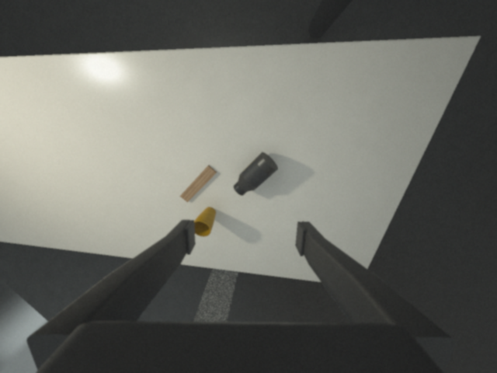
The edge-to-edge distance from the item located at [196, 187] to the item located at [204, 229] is 4.0 centimeters.
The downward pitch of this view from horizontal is 60 degrees.
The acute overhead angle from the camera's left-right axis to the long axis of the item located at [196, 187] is 46 degrees.
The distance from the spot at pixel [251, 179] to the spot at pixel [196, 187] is 14.9 centimeters.
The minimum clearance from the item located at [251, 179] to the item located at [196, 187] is 4.7 centimeters.
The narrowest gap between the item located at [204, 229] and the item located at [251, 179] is 9.3 centimeters.
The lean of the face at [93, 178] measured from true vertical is 90 degrees.
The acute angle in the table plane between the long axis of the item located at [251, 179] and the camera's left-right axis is 48 degrees.
